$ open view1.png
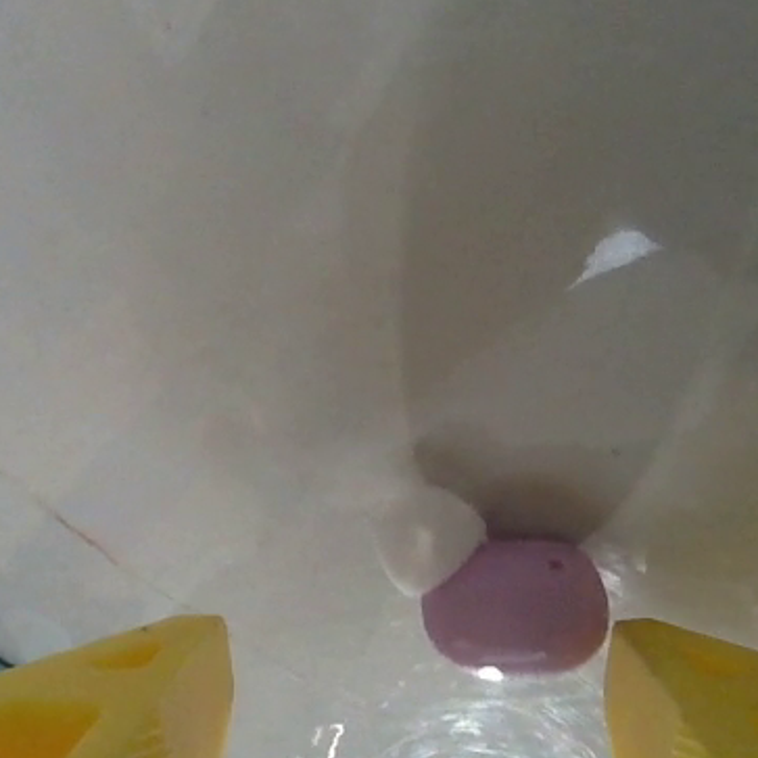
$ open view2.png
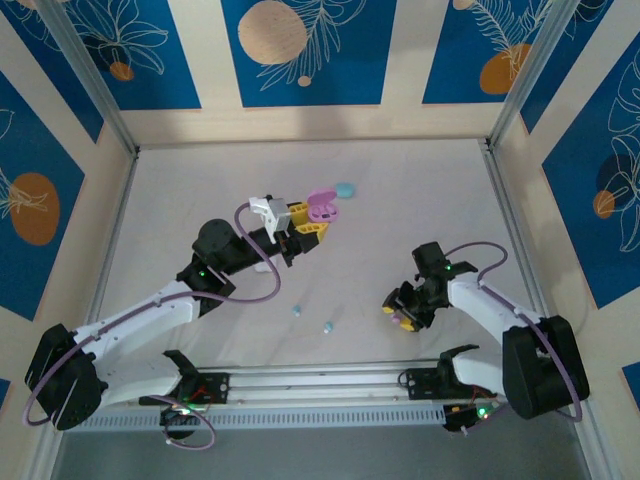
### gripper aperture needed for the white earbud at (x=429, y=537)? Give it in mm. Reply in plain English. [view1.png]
12 mm wide.

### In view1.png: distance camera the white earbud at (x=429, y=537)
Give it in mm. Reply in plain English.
92 mm.

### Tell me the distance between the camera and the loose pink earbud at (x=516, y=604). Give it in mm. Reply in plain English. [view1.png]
87 mm, roughly.

